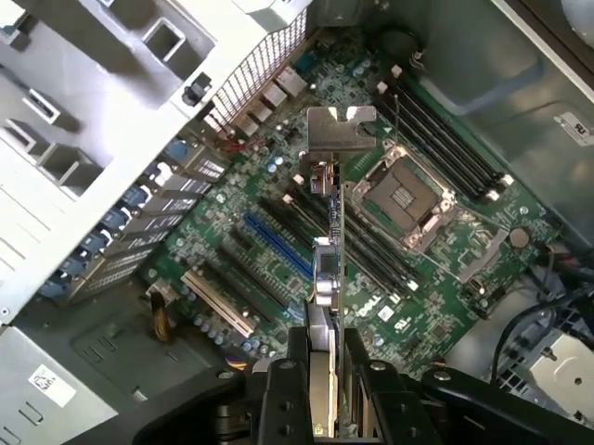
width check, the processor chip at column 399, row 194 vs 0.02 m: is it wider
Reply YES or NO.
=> YES.
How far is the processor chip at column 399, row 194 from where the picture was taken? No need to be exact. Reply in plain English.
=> The distance from the camera to the processor chip at column 399, row 194 is 35 cm.
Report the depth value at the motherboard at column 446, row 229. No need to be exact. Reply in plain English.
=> From where the picture was taken, the motherboard at column 446, row 229 is about 36 cm away.
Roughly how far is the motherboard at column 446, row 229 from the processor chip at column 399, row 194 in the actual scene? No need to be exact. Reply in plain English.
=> Going straight from the motherboard at column 446, row 229 to the processor chip at column 399, row 194 covers 6 cm.
